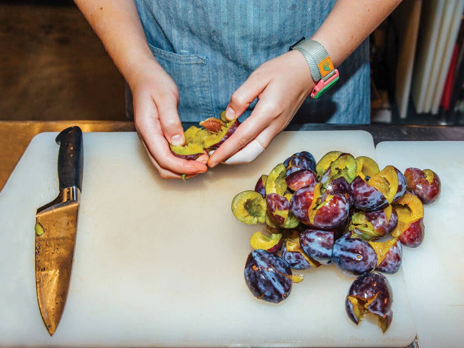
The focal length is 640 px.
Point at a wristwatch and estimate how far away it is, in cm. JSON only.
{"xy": [317, 65], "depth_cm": 97.3}
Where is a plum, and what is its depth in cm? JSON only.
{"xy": [319, 208], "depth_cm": 83.0}
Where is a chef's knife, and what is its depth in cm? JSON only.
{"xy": [59, 230], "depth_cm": 94.9}
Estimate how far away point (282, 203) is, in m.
0.871
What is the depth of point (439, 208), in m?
0.975
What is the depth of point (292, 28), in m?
1.022
